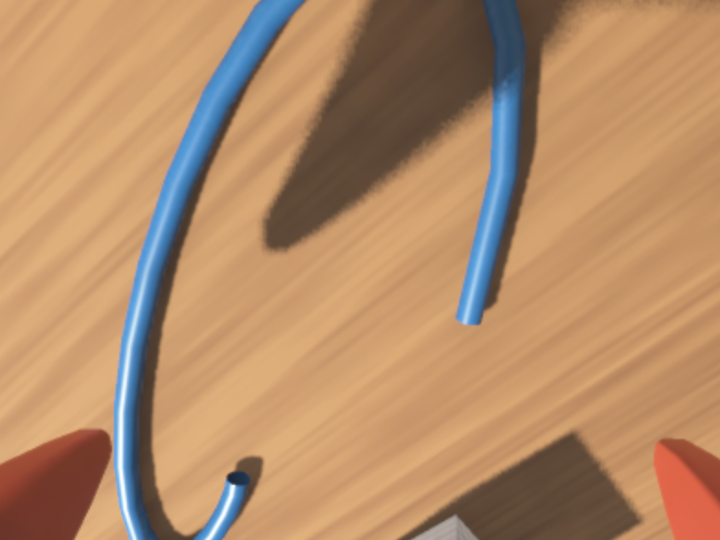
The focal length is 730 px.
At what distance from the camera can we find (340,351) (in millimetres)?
174

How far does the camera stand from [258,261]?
0.551 ft

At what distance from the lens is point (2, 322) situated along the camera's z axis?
0.18 meters

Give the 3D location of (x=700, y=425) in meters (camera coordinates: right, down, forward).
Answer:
(0.083, 0.038, 0.171)

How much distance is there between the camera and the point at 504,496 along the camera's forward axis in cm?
18.4

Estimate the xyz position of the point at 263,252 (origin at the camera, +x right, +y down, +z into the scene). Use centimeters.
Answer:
(-2.1, -0.4, 16.7)

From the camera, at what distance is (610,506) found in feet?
0.59

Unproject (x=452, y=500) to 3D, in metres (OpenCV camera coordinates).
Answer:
(0.024, 0.060, 0.186)

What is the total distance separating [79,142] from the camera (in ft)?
0.53

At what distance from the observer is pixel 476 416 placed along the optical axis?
0.578 feet

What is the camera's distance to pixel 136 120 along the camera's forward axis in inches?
6.28

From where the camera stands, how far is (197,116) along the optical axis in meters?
0.15
